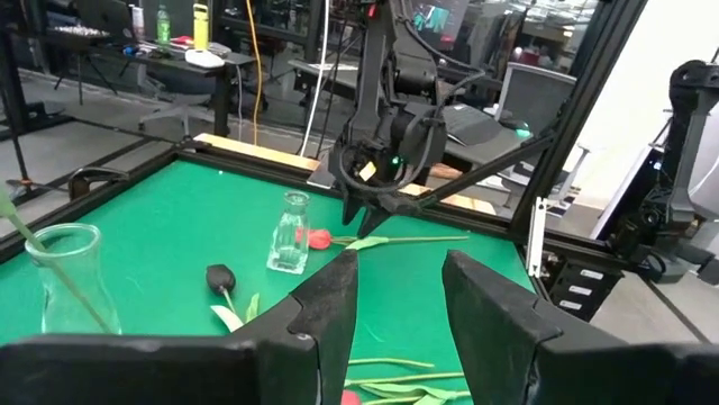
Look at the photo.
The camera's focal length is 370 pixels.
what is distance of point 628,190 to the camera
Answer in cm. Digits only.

176.6

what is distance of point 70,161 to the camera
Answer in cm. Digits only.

222.6

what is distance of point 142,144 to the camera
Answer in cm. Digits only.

254.6

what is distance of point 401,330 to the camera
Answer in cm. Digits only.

46.8

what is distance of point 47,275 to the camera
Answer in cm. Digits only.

27.7

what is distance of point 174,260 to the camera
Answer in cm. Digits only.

49.1

